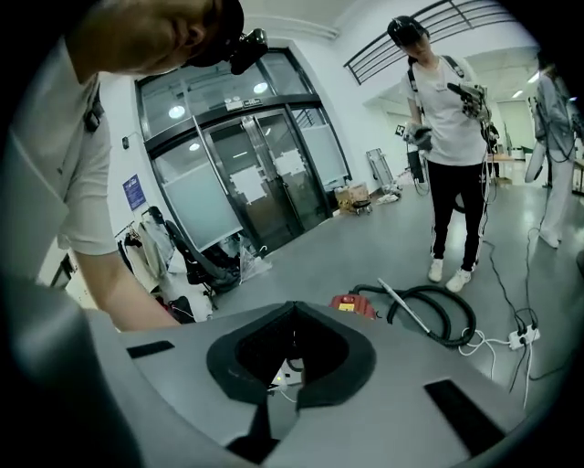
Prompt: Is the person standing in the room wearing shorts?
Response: No, long dark pants

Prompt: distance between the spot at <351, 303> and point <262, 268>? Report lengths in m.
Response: about 1.55 meters

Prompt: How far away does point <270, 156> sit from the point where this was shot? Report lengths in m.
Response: about 2.16 meters

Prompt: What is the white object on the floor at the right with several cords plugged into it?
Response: A power strip

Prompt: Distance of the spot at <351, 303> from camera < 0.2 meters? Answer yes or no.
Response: no

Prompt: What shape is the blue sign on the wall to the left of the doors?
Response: Rectangular

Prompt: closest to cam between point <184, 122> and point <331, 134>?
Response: point <184, 122>

